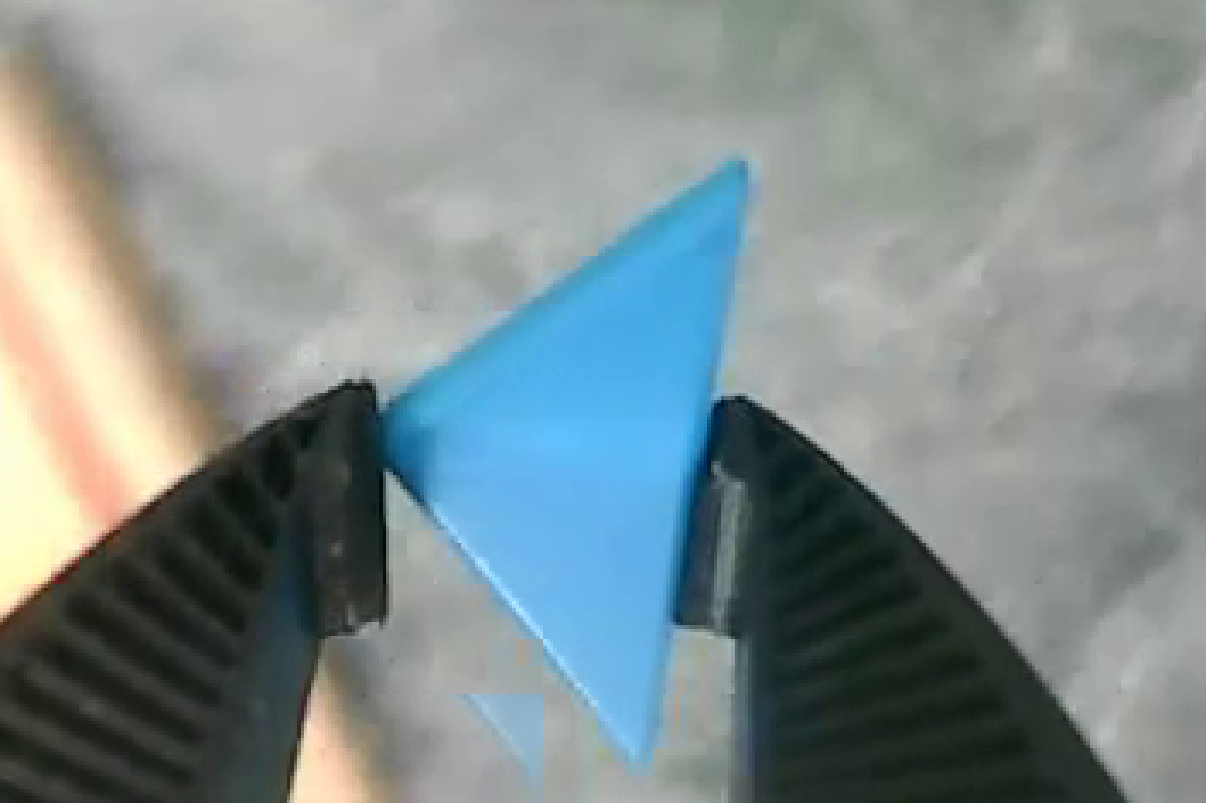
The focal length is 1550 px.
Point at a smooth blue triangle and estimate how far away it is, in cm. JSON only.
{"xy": [579, 408], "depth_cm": 12.0}
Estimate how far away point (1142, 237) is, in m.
0.158
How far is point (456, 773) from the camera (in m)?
0.200
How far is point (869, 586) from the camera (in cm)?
10.4
